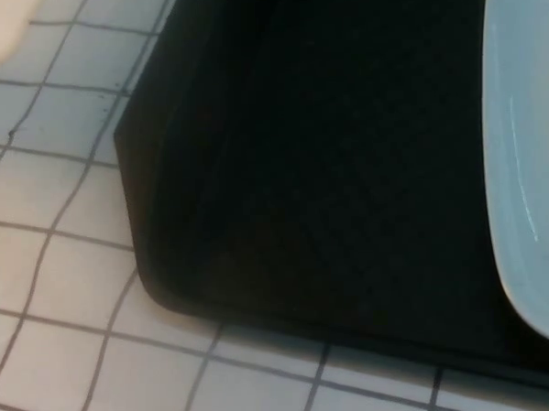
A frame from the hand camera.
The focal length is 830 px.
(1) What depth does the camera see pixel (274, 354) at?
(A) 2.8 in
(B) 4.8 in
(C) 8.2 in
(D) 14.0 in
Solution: D
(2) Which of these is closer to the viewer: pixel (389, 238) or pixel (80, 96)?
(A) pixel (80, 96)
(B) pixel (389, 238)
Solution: B
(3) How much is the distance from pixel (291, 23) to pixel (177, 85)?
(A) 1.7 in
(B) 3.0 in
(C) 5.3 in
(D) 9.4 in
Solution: B
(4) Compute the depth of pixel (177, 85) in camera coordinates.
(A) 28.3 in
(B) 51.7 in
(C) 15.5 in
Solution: C
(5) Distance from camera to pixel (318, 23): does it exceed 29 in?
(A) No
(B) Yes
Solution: A
